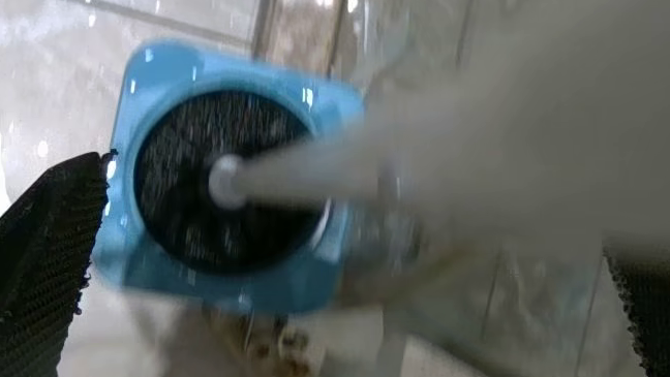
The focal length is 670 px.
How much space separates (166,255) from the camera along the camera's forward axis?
261 mm

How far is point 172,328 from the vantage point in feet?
1.47

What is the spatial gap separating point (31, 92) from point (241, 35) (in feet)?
0.48

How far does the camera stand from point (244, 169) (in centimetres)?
25.8

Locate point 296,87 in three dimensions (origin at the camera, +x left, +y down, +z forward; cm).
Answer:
(1.7, -4.2, 27.9)

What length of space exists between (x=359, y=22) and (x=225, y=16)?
0.09m

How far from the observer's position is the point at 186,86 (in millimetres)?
268

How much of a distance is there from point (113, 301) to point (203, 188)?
0.21 m

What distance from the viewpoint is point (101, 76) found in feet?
1.44

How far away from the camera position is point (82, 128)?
0.44m

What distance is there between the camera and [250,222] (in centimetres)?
27.1

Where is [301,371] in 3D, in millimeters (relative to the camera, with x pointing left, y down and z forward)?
(20, 103, 371)

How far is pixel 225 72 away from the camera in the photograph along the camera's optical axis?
27.3 centimetres

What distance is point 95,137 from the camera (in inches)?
17.21

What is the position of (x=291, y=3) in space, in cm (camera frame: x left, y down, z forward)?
(2.9, -11.9, 43.2)
